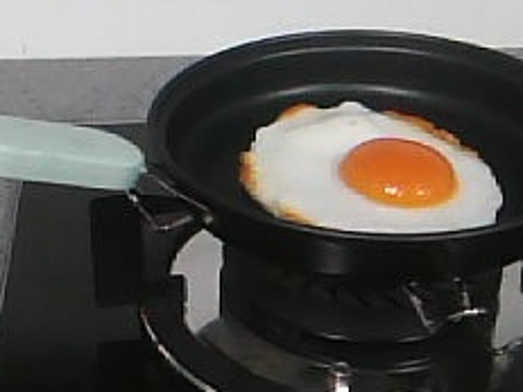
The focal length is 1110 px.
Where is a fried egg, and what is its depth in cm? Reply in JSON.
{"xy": [345, 168], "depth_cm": 41.3}
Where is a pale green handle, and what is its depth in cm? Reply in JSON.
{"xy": [28, 150], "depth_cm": 34.1}
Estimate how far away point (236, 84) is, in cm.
47.9
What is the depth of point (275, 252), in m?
0.372
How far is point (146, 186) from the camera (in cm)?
42.3
